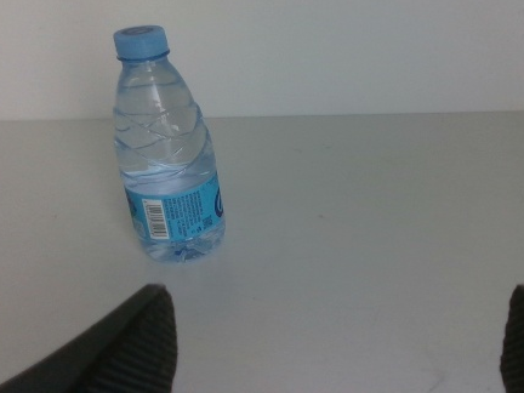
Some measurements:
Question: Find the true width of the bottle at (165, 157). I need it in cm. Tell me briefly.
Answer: A gripper closing on the bottle at (165, 157) needs an opening of about 6.3 cm.

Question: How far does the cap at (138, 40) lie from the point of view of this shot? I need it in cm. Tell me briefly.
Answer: The distance between the lens and the cap at (138, 40) is 33.3 cm.

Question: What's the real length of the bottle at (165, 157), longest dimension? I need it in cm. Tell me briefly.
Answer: Physically, the bottle at (165, 157) is about 16.8 cm in length.

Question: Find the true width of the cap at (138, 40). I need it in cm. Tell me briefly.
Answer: The estimated width of the cap at (138, 40) is 3.1 cm.

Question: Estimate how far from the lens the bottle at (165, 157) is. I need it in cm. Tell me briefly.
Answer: The camera sees the bottle at (165, 157) at a depth of 36.6 cm.

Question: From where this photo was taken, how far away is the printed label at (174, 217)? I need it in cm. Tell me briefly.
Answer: The estimated depth of the printed label at (174, 217) from the camera is 38.5 cm.

